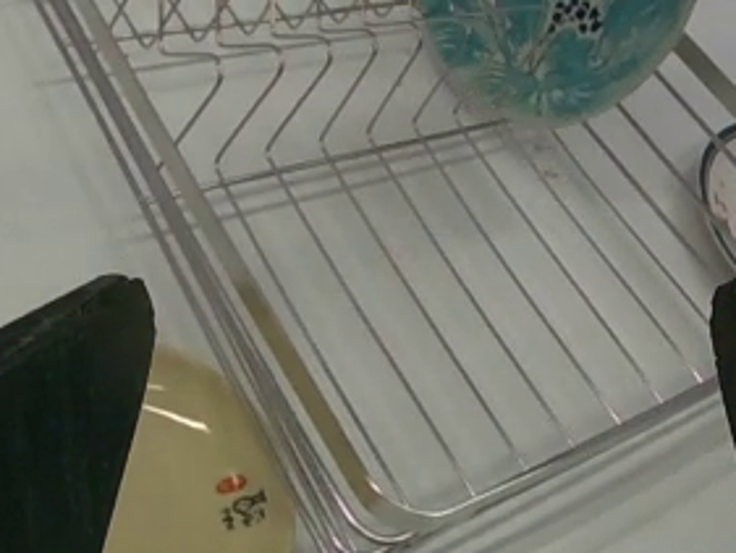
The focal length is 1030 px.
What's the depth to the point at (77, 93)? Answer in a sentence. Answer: The camera is 53.9 cm from the point at (77, 93).
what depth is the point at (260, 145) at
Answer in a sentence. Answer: It's 55.6 cm away.
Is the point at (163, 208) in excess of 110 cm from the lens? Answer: No.
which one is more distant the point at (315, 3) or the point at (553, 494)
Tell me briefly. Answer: The point at (315, 3), I'd say.
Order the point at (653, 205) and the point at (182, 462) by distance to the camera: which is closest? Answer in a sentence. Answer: The point at (182, 462) is the nearer one.
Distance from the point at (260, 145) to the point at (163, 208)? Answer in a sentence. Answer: The distance is about 8.5 cm.
